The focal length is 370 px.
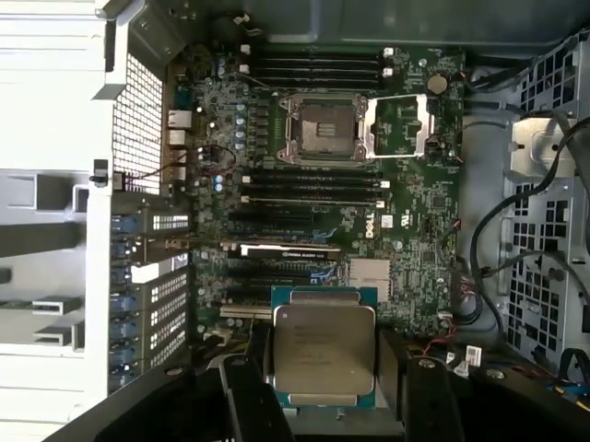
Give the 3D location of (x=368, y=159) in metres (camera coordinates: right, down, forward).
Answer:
(0.077, -0.070, 0.386)

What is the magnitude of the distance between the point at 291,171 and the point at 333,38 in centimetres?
14.5

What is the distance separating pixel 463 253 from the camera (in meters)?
0.401

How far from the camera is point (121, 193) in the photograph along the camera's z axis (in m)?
0.283

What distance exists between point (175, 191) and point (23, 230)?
0.144m

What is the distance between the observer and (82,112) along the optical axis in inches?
16.56

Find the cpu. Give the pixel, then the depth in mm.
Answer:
(324,343), 156 mm

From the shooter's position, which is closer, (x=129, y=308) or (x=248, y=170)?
(x=129, y=308)

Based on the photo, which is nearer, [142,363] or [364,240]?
[142,363]

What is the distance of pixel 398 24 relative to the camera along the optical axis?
1.135 feet

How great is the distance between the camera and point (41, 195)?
38.9 centimetres

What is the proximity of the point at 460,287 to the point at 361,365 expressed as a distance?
27.4 cm

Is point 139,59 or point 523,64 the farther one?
point 523,64

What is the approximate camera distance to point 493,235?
1.322 feet

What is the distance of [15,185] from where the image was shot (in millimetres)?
421

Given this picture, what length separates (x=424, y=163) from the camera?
1.269ft

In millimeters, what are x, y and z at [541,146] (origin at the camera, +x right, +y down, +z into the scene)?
(206, -66, 303)

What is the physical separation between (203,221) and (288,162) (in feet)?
0.368
